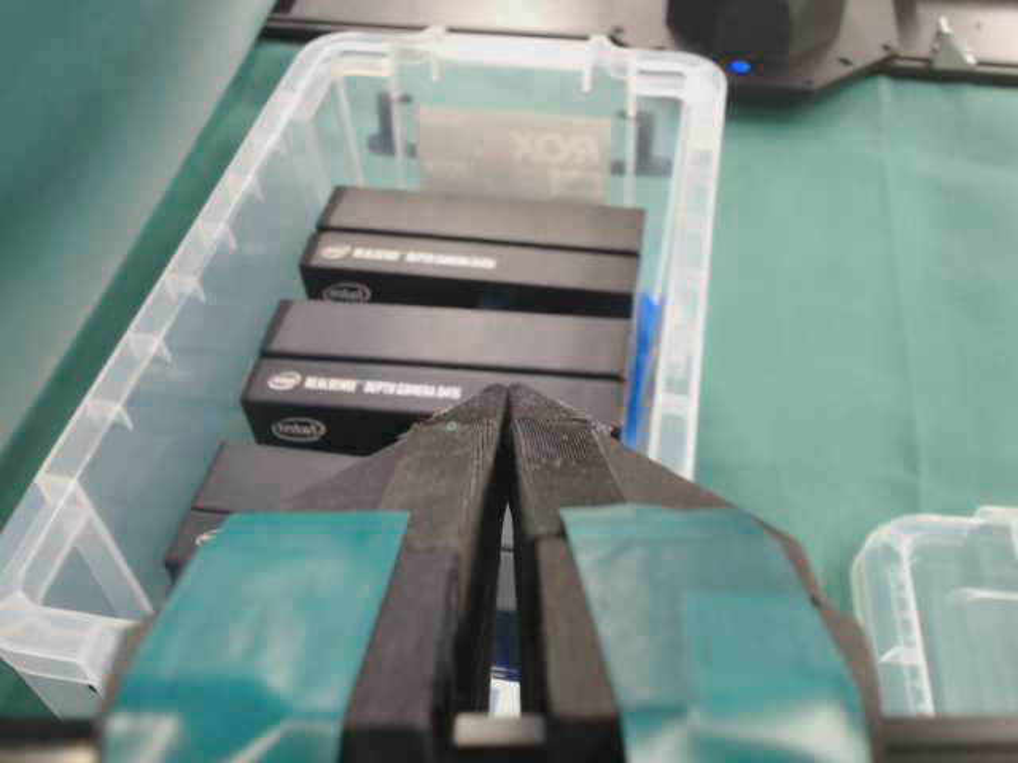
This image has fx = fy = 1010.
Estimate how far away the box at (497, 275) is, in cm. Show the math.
Real size ~ 13.5 cm
Edge pixels: (301, 264), (634, 283)
Size in the image = sqrt((634 - 301)**2 + (283 - 264)**2) = 334 px
Depth = focal length * real size / size in the image = 1010 * 13.5 / 334 = 40.8 cm
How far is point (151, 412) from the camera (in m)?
0.332
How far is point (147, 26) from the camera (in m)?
0.591
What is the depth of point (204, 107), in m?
0.655
